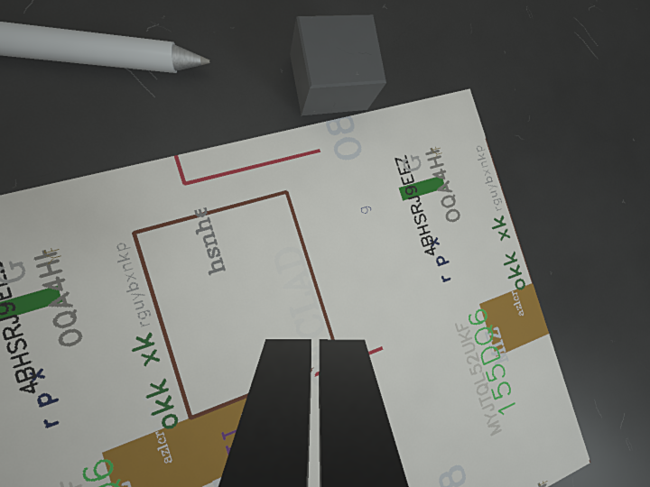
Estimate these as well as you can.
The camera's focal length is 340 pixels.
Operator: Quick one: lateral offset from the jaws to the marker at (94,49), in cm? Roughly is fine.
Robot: Should be 9 centimetres left.
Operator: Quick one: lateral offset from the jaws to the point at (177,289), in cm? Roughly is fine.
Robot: Should be 6 centimetres left.
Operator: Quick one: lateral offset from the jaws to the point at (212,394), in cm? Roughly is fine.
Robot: Should be 4 centimetres left.
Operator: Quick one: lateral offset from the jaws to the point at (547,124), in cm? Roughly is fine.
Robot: Should be 13 centimetres right.
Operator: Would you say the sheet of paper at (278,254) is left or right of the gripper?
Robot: I'd say left.
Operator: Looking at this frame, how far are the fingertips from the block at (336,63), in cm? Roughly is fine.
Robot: roughly 12 centimetres
